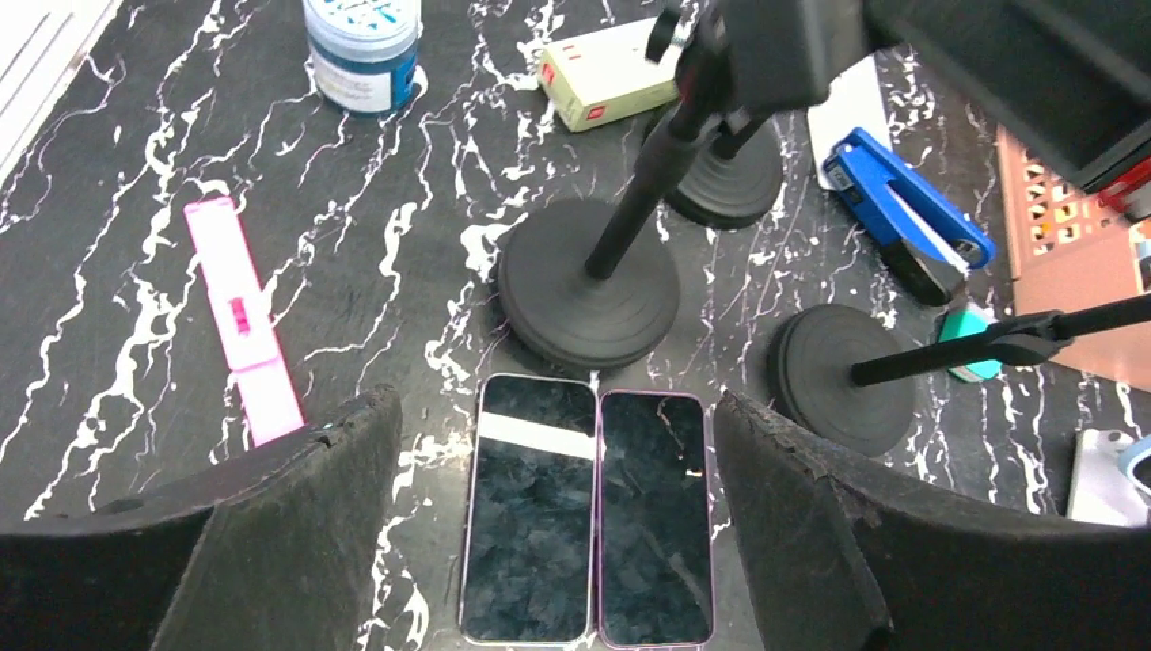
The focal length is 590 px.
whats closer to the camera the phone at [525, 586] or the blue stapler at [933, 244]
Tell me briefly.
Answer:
Closer: the phone
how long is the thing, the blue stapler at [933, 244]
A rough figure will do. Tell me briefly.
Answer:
Roughly 6 inches.
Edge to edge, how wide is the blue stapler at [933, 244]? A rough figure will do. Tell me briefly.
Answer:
Best guess: 2 inches.
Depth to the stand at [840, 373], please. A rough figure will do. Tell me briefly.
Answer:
Estimated at 16 inches.
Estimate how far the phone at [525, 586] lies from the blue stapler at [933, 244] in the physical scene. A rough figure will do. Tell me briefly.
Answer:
About 15 inches apart.
